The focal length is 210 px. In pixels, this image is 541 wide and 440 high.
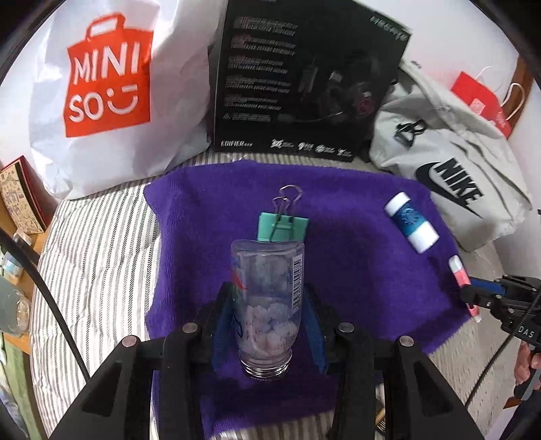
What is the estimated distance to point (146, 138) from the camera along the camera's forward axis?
15.2 cm

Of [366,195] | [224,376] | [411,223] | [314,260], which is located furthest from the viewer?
[366,195]

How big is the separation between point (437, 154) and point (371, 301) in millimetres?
239

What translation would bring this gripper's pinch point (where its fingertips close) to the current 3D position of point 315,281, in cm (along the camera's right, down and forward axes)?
(4.3, 0.6, 4.5)

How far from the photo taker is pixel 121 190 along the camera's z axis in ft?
0.652

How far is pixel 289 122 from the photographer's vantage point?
0.228m

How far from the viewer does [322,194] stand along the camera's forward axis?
0.731 ft

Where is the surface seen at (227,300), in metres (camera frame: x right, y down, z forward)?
(-0.020, 0.033, 0.100)

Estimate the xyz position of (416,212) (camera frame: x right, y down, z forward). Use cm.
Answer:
(18.3, -2.8, 20.7)

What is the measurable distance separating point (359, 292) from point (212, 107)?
0.836 ft

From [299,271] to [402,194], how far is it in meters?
0.204

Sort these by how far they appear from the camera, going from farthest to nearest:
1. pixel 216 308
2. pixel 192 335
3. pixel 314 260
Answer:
pixel 314 260, pixel 216 308, pixel 192 335

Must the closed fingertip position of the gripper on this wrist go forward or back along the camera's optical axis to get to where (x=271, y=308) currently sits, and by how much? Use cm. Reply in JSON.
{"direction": "back", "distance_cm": 3.4}

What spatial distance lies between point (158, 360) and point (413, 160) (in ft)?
1.166

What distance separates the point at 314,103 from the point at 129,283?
27.2cm

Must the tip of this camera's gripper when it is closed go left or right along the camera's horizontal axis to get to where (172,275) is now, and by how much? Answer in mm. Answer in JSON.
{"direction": "left", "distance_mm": 63}

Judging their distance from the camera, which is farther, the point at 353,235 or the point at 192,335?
the point at 353,235

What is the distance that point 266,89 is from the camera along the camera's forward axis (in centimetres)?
18.7

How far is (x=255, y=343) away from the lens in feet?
0.320

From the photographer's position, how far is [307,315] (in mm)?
97

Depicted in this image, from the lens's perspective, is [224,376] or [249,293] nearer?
[249,293]

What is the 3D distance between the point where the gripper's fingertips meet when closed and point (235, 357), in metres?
0.059

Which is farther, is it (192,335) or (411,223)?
(411,223)

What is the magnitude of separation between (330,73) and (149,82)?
18.5cm

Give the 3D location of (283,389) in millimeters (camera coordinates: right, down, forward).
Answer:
(12, 112, 121)

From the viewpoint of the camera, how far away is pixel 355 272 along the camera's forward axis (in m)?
0.187

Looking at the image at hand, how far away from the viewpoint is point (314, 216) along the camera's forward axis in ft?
0.701
